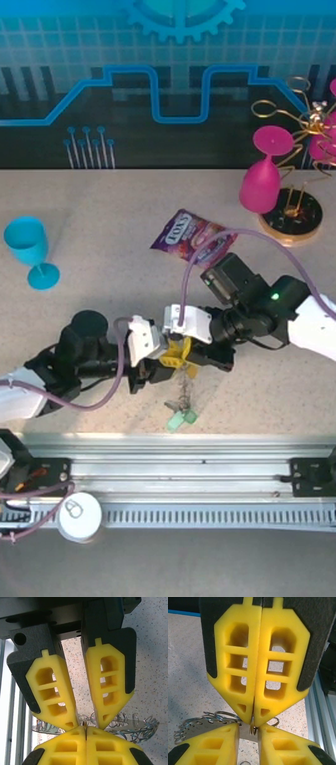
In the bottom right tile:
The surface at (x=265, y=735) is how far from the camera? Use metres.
0.072 metres.

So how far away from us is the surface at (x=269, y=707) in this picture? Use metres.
0.071 metres.

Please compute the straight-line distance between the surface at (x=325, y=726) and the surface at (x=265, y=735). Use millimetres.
234 millimetres.

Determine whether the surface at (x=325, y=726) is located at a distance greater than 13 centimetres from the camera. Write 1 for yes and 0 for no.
1

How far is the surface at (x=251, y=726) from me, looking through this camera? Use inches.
3.3 inches.

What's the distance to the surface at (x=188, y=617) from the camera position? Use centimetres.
59.6 centimetres.

